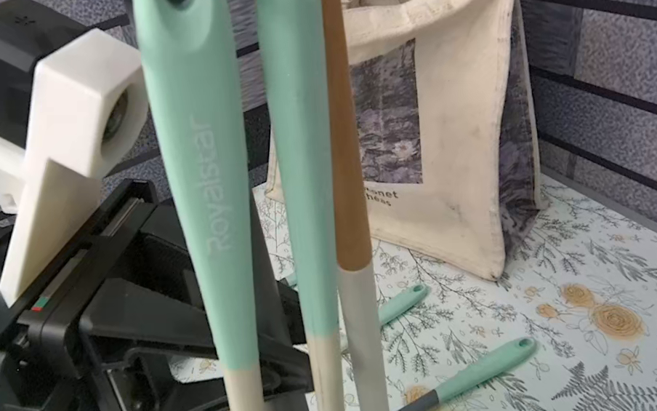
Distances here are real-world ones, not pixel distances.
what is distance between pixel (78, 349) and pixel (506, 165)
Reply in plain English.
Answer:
The real-world distance between pixel (78, 349) and pixel (506, 165) is approximately 55.0 cm.
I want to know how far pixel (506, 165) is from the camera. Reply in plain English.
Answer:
From where the picture was taken, pixel (506, 165) is about 61.5 cm away.
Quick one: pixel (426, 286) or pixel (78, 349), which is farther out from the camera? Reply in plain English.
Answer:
Of pixel (78, 349) and pixel (426, 286), the camera is farther from pixel (426, 286).
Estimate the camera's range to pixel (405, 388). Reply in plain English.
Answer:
The camera is separated from pixel (405, 388) by 47.7 cm.
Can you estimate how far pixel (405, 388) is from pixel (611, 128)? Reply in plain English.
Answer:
Taking depth into account, pixel (611, 128) and pixel (405, 388) are 40.0 cm apart.
